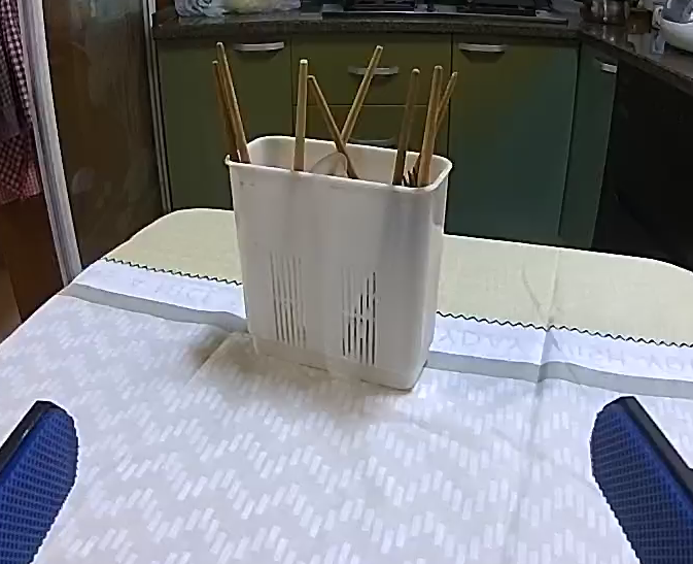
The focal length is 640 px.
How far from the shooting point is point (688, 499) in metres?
0.081

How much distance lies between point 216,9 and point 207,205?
2.095ft

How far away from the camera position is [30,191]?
1.334 meters

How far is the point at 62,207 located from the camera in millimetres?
1186

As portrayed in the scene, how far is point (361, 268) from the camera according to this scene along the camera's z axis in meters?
0.410

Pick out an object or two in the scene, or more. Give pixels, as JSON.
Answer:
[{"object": "pale spoon", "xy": [332, 162]}]

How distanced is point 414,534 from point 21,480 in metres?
0.290

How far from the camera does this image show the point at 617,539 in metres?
0.326

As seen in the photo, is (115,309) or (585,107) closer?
(115,309)

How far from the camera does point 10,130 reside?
3.991ft

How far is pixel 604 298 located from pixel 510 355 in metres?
0.137

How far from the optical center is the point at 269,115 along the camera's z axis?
184.7cm

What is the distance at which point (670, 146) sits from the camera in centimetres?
125.4

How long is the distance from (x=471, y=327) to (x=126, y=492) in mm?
301

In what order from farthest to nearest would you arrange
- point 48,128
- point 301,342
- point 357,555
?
point 48,128
point 301,342
point 357,555

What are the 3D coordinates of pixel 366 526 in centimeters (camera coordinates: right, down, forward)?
(1.2, 14.1, 34.7)

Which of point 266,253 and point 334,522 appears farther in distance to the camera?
point 266,253

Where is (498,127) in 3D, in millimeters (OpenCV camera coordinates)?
(470, -469, 1872)
